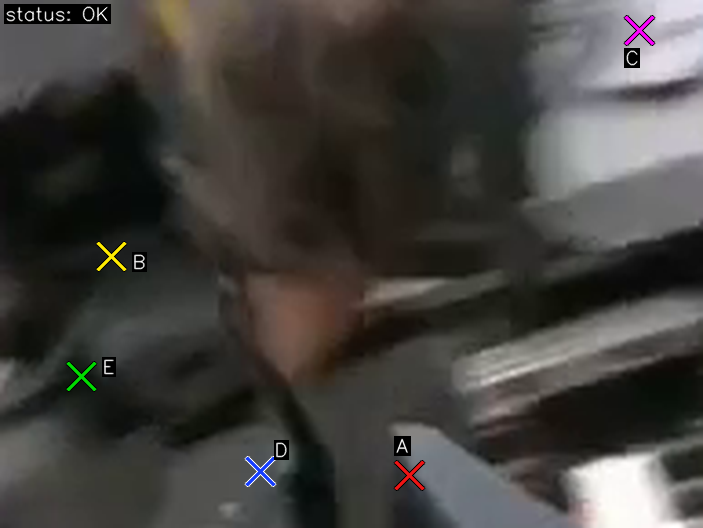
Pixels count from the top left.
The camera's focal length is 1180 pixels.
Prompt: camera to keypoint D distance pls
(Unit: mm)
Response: 96 mm

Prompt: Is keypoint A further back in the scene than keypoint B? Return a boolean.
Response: False

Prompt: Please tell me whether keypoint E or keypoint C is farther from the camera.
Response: Keypoint C

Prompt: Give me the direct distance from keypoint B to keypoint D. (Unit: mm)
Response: 99 mm

